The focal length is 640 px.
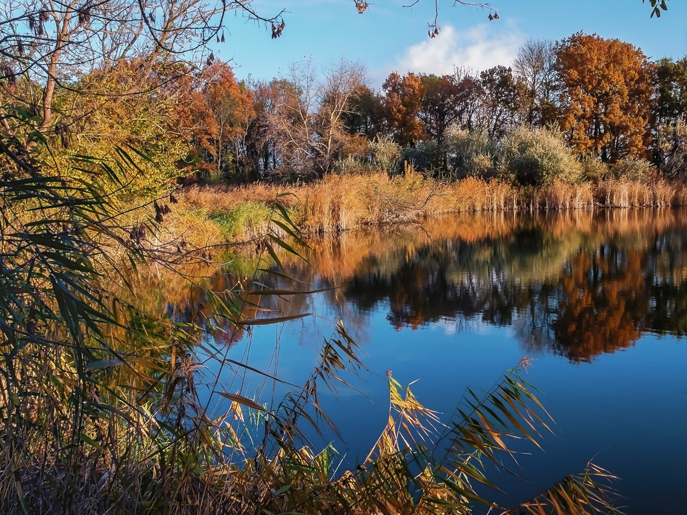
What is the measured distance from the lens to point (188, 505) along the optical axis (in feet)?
8.02

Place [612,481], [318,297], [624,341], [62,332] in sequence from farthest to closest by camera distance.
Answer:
[318,297], [624,341], [612,481], [62,332]

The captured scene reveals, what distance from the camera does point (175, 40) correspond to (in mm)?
3044

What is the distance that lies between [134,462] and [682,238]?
1752 cm

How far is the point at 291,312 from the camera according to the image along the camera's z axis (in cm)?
936

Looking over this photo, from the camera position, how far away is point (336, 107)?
1128 inches

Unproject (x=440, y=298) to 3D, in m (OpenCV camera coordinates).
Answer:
(1.68, 0.70, 11.07)

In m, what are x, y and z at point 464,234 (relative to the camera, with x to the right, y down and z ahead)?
(3.77, -0.72, 19.93)

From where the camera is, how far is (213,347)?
2.97m

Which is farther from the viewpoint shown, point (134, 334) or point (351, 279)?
point (351, 279)

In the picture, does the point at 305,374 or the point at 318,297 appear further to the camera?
the point at 318,297

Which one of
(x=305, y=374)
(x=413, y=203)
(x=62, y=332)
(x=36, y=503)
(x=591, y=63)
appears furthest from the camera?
(x=591, y=63)

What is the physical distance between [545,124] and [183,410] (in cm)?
3183

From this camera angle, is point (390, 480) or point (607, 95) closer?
point (390, 480)

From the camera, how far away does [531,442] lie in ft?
16.4

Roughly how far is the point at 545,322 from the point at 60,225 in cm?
718

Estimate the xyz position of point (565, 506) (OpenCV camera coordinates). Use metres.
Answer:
(1.12, 1.26, 3.21)

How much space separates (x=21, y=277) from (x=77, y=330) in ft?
1.69

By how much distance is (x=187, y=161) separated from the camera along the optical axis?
357 cm

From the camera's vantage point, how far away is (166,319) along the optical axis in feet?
9.69

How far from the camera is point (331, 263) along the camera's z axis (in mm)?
14318

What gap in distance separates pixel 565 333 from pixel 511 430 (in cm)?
372

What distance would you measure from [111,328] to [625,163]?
29796 millimetres
